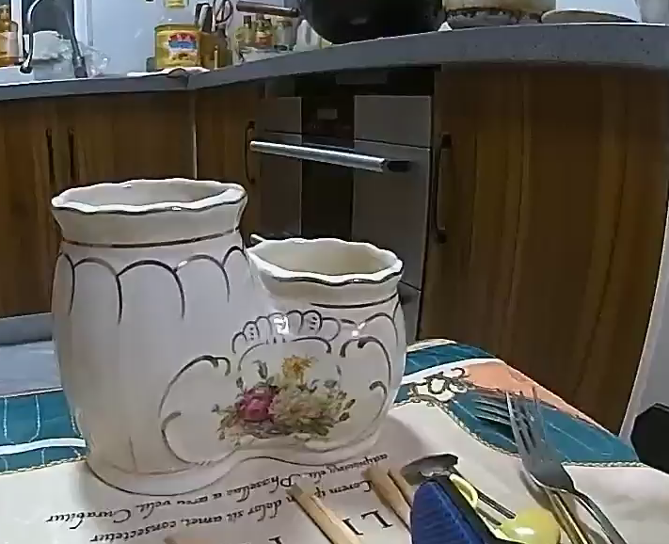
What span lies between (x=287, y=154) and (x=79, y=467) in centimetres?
90.7

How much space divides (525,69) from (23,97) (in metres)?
1.33

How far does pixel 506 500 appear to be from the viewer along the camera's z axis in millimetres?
260

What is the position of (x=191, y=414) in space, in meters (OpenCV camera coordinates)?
(-0.058, 0.058, 0.227)

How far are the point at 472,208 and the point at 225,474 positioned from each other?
57.2 centimetres

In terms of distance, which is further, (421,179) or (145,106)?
(145,106)

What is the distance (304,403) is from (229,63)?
1.94 meters

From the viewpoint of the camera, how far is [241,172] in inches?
55.61

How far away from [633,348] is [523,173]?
23.9cm

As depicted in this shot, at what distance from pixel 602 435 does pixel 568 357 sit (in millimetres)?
326

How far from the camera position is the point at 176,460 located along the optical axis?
0.23 meters

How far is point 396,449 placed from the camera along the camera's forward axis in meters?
0.30

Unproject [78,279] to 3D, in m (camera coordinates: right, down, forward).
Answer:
(-0.100, 0.002, 0.212)

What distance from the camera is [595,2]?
42.63 inches

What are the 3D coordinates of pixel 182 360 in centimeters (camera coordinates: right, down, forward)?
(-5.9, 3.4, 21.7)

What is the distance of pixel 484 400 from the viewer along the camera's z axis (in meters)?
0.36

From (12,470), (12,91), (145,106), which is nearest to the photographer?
(12,470)

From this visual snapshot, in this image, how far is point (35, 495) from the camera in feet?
0.72

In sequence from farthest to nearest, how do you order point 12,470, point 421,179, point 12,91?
point 12,91 → point 421,179 → point 12,470

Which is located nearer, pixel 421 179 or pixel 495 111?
pixel 495 111

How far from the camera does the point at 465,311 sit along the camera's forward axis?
783mm

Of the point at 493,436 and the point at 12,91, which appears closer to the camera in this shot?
the point at 493,436

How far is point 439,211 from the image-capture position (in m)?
0.81
